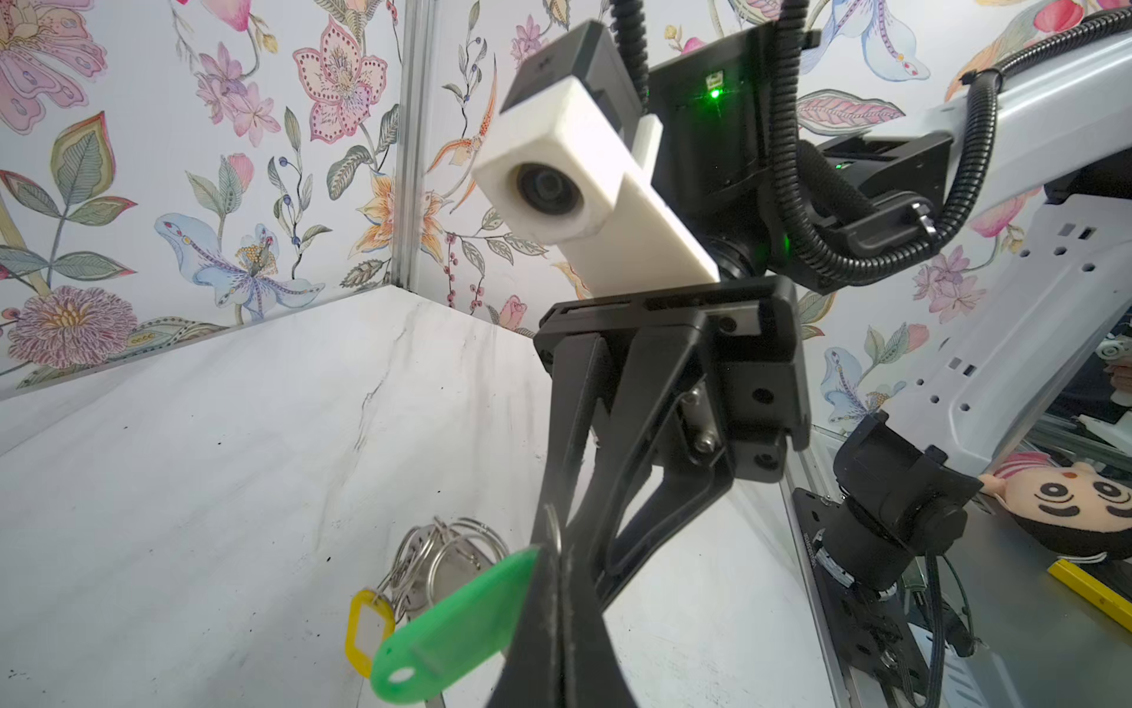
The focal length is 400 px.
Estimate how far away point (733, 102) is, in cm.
16.1
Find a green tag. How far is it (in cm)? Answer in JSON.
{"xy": [457, 635], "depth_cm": 10.0}
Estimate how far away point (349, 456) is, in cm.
37.8
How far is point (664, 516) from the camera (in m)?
0.13
